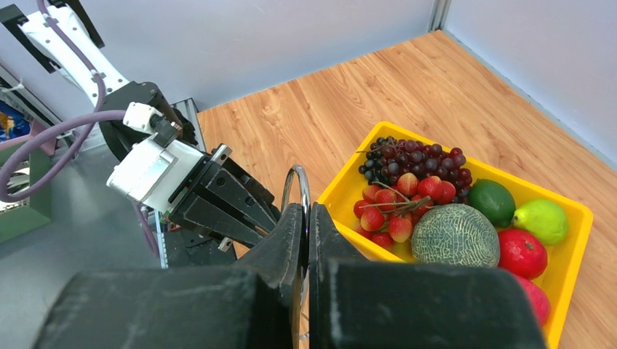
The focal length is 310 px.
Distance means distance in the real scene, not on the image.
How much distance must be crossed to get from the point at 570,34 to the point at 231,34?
69.4 centimetres

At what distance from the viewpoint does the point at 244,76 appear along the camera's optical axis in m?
0.813

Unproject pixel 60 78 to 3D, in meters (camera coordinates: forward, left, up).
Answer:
(0.676, 0.536, 0.207)

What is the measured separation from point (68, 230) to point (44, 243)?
0.046m

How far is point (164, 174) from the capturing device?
22.1 cm

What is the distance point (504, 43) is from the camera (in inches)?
28.68

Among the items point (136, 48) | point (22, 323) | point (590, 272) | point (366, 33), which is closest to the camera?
point (590, 272)

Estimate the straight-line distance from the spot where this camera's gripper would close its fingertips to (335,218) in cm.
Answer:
43.8

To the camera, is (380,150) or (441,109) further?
(441,109)

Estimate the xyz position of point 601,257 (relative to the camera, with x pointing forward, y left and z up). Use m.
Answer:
(0.497, -0.475, -0.136)

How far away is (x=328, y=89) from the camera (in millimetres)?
778

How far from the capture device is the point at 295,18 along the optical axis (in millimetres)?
743

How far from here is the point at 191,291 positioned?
0.033m

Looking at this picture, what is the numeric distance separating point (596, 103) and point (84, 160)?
3.560 ft

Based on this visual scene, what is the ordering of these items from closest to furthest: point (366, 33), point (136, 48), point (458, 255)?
1. point (458, 255)
2. point (136, 48)
3. point (366, 33)

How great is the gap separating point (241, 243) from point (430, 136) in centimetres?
52.4

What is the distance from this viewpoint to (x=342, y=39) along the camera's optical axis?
2.737ft

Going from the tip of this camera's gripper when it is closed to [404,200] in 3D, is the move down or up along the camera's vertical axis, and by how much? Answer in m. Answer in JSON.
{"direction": "down", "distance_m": 0.027}

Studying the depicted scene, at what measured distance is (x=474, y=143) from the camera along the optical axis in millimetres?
645

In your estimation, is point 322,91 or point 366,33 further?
point 366,33

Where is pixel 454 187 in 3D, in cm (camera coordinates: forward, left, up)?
(49.5, -23.7, -2.4)

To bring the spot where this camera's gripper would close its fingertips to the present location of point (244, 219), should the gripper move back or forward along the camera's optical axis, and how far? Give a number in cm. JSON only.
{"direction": "forward", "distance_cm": 12.9}

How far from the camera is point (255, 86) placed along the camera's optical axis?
2.777 feet

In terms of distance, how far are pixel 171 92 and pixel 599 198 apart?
92.0cm

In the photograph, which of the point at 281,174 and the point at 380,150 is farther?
the point at 281,174

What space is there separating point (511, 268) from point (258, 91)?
2.291ft

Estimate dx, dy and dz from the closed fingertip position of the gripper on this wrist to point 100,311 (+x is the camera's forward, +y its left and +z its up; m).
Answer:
(-0.118, 0.015, 0.004)
